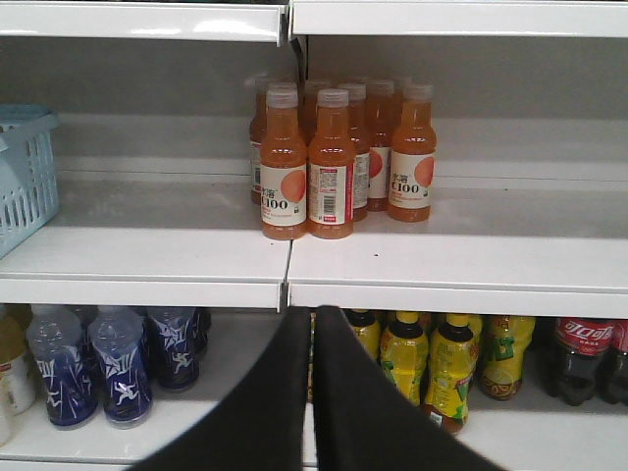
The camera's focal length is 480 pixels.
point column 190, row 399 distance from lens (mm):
790
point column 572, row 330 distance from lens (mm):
737
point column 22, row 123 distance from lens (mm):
611
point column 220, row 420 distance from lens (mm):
70
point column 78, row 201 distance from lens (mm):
779
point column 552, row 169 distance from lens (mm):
845
